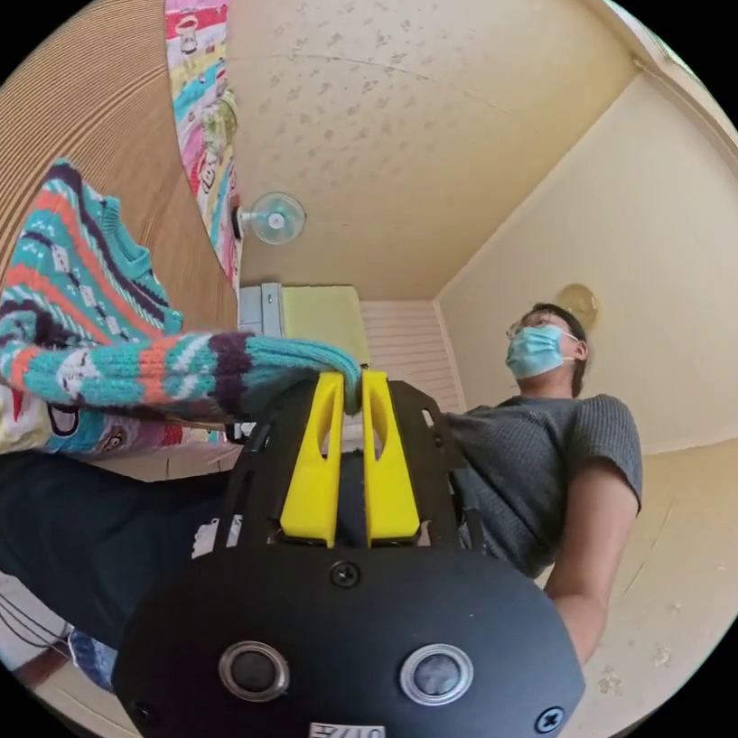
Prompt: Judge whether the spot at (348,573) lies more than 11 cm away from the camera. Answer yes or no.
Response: no

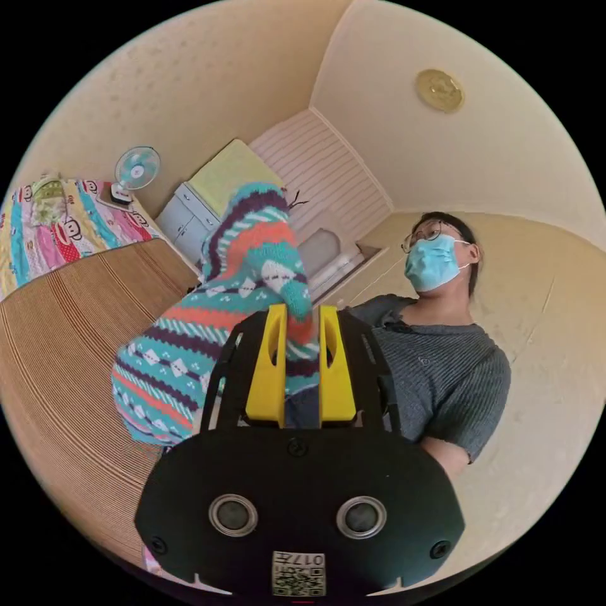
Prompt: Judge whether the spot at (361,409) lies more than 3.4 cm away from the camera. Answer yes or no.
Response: yes

